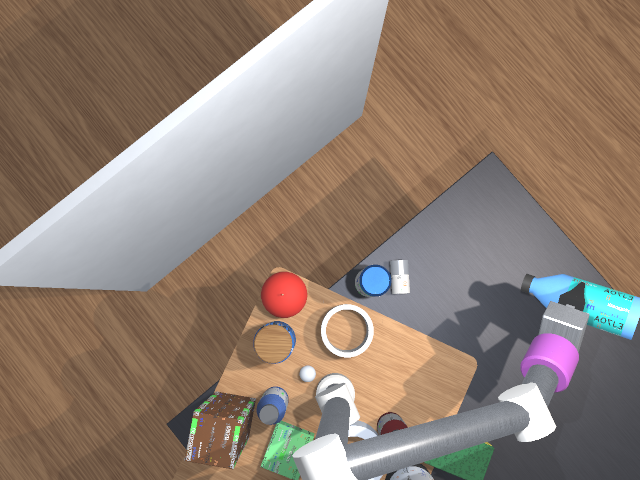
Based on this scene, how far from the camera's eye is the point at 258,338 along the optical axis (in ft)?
3.262

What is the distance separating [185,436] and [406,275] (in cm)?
49.8

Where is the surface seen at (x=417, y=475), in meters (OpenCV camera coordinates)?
(0.162, 0.390, 0.982)

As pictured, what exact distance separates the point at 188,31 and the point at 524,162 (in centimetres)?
108.1

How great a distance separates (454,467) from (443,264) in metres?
0.360

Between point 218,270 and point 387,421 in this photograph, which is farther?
point 218,270

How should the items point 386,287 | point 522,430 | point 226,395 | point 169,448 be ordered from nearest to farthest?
point 522,430, point 386,287, point 226,395, point 169,448

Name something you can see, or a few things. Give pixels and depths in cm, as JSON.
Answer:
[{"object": "can", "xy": [373, 281], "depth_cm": 97.4}]

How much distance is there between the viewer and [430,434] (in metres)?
0.673

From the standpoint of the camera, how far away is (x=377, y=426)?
3.510 feet

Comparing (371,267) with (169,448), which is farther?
(169,448)

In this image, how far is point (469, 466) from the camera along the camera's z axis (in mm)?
1040

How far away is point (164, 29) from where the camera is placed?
1.794 meters

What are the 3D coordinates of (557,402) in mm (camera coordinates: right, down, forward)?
(435, 298, 1087)

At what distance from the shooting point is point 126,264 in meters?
1.332

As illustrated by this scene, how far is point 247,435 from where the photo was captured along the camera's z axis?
1.036m

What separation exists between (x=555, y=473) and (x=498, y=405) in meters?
0.445

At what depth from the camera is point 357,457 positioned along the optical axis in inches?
24.52
